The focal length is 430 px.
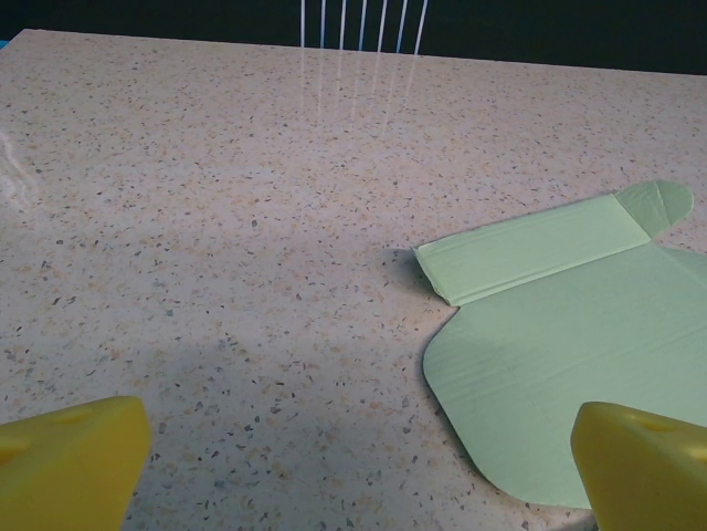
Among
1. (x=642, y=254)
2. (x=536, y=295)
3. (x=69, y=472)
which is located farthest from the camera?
(x=642, y=254)

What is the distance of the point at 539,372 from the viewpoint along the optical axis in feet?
0.64

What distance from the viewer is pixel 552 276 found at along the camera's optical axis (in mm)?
237

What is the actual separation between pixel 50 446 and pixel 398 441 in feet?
0.41

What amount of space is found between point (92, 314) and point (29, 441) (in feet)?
0.46

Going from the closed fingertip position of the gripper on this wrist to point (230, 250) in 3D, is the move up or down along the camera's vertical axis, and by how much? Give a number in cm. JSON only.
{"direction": "up", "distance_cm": 4.2}

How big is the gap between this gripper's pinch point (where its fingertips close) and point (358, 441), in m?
0.08

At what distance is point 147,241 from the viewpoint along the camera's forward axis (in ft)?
0.74

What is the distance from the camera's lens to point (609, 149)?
13.15 inches

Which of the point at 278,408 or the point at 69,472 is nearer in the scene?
the point at 69,472

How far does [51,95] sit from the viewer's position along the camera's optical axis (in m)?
0.31

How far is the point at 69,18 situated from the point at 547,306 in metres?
0.45

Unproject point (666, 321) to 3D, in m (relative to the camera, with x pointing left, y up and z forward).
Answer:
(-0.164, -0.030, 0.223)

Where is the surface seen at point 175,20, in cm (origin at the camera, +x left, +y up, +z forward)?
(16.1, 22.0, 38.4)

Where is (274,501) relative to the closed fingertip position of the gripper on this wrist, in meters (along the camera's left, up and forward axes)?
(0.029, -0.049, 0.058)

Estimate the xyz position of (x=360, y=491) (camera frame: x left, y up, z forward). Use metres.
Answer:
(-0.003, -0.083, 0.156)

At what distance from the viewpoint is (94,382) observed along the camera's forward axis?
0.570ft

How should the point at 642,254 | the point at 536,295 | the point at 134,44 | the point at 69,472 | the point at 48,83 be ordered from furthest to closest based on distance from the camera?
the point at 134,44 > the point at 48,83 > the point at 642,254 > the point at 536,295 > the point at 69,472

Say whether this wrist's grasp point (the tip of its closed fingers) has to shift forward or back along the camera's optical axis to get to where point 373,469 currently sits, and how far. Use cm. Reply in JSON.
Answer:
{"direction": "forward", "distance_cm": 6.8}

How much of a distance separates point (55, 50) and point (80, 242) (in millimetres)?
244

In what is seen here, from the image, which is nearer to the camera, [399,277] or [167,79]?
[399,277]

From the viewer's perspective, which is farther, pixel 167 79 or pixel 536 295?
pixel 167 79

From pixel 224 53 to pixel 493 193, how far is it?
0.27 m

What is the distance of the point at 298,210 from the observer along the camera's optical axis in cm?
25.4

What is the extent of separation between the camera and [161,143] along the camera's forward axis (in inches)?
11.24

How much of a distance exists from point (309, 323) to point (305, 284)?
0.02 meters

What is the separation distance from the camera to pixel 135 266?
0.21 meters
